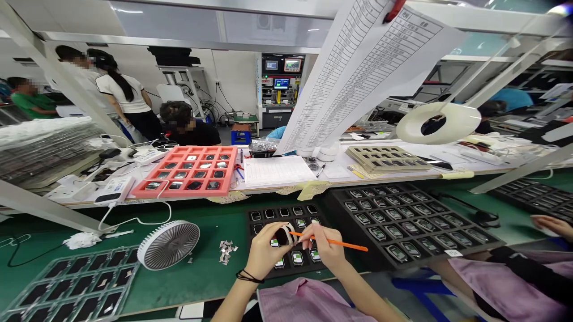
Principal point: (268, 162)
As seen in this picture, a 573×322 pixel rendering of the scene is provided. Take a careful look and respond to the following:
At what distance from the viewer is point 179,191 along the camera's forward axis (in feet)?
1.63

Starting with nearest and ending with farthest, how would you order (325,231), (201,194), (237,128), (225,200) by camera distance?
(325,231)
(201,194)
(225,200)
(237,128)

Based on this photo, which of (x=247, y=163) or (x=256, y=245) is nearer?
(x=256, y=245)

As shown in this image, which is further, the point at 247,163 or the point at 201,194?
the point at 247,163

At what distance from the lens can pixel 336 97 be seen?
27.2 cm

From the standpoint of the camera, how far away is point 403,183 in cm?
74.3

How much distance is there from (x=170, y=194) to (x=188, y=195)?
0.189 ft

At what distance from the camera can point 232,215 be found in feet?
2.23

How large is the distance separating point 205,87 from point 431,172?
344.6 centimetres

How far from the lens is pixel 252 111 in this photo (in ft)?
9.97

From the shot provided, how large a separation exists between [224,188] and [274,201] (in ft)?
1.07

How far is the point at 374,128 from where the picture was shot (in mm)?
1372

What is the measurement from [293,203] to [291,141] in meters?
0.55

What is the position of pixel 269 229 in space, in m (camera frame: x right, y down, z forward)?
(0.003, 0.194, 0.311)

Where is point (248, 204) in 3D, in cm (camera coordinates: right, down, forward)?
(-10.0, 27.7, 71.1)

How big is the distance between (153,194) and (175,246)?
236 millimetres

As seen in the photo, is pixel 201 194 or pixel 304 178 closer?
pixel 201 194

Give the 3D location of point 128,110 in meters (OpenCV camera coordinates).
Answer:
(-1.624, -0.798, 1.651)

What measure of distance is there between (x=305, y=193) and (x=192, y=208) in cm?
54.8

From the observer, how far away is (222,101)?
303.7cm

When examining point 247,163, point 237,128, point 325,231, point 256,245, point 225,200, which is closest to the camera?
point 325,231

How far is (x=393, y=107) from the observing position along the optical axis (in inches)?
45.03

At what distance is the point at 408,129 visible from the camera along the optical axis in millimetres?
381
